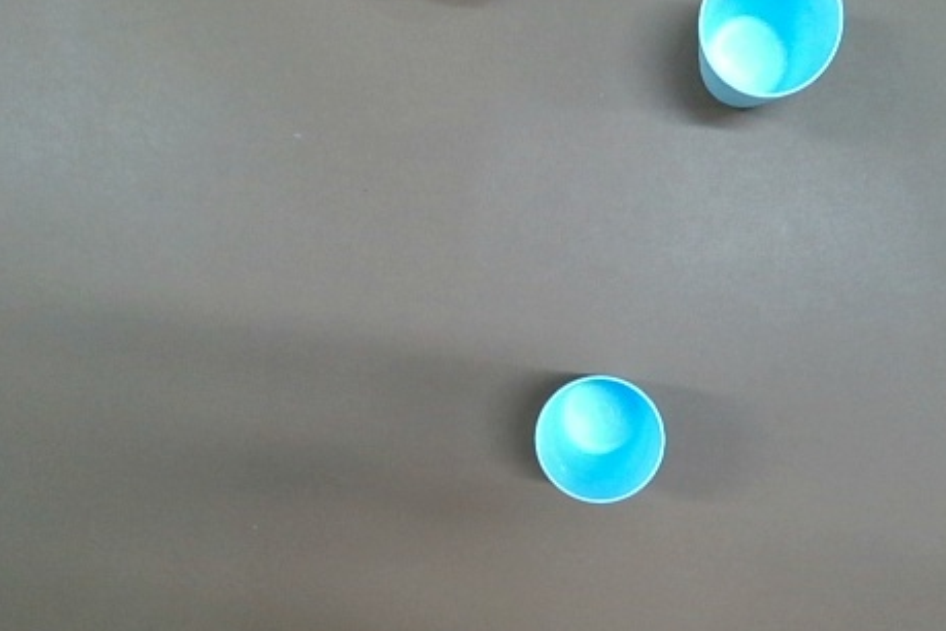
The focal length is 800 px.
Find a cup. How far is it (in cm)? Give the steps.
Position in the image: (773, 9)
Opposite edges: (699, 26), (841, 26)
Size in the image = 841 − 699 = 142 px
Physical size ≈ 8.2 cm
Distance = focal length × physical size / size in the image = 800 × 8.2 / 142 = 46.2 cm
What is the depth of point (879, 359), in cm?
53.2
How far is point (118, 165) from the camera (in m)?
0.53
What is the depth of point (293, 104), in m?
0.52
